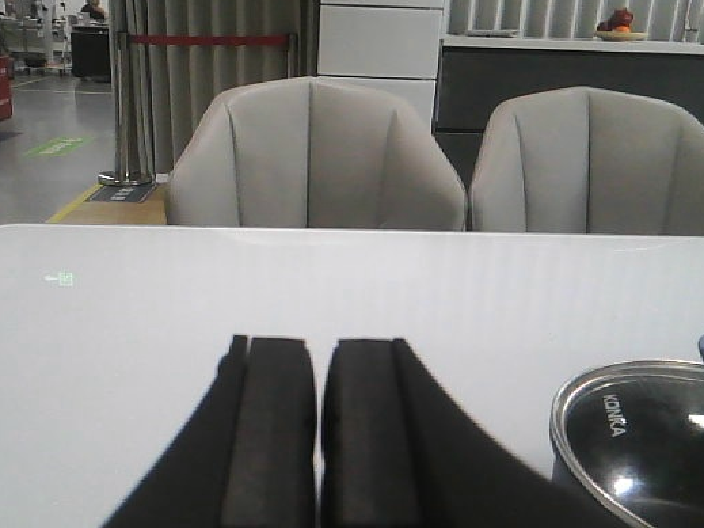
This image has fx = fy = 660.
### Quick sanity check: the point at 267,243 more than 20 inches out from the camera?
Yes

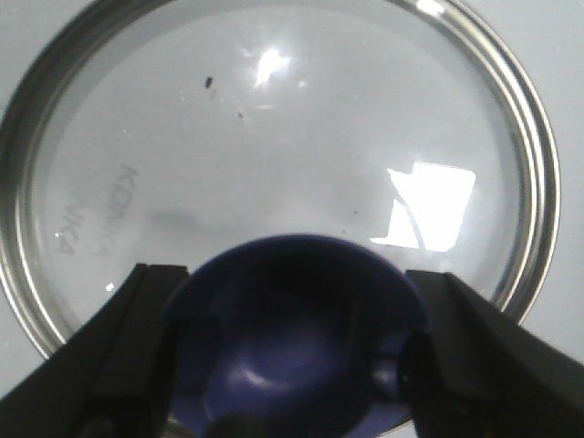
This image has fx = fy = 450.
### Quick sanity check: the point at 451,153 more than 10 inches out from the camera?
No

